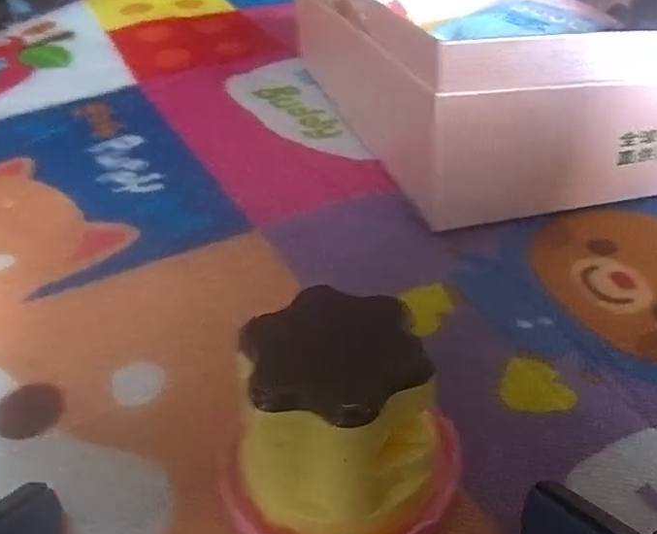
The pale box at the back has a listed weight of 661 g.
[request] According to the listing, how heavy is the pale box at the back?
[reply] 661 g
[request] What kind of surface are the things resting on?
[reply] They are on a colorful patchwork-style cloth or mat printed with cartoon animals.
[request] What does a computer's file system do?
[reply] It organizes how data is stored, named and found on a storage device.
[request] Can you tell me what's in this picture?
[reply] A yellow toy with a dark brown scalloped top and a pink base stands on a bright cartoon-print surface, with an open pale pink box behind it.
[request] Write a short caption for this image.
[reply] A pudding-like toy in front of an open box on a cheerful cartoon print.
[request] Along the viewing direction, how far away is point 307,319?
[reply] around 150 millimetres
